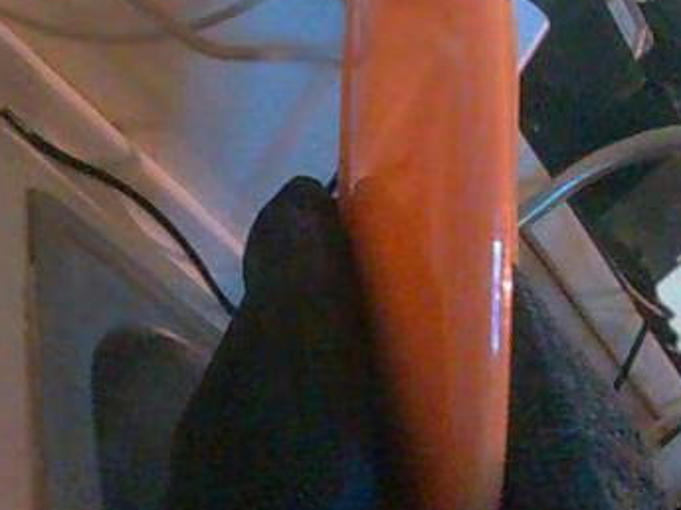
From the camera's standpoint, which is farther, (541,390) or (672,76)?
(672,76)

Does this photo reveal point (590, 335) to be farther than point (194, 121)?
Yes

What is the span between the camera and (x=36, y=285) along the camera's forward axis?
0.341 metres

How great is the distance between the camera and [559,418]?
6.3 cm

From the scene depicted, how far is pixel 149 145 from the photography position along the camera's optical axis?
491 millimetres

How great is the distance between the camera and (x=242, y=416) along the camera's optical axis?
62 mm

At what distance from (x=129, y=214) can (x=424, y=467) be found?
45.3cm

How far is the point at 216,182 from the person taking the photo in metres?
0.522

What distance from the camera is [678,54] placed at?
2.554ft

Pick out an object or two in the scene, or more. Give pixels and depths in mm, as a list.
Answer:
- plate [432,196]: 66 mm

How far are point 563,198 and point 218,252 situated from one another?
0.238 meters

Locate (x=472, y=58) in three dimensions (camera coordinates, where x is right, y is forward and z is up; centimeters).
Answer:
(1.1, 6.5, 1.6)

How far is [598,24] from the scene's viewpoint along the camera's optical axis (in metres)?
0.697

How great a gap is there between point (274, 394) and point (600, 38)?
712 mm

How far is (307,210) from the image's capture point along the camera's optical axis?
80mm

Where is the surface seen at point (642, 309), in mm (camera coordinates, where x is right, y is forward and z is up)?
(255, 698, -47)

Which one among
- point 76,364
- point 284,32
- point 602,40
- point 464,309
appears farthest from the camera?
point 602,40

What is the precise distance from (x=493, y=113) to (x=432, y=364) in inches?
0.81
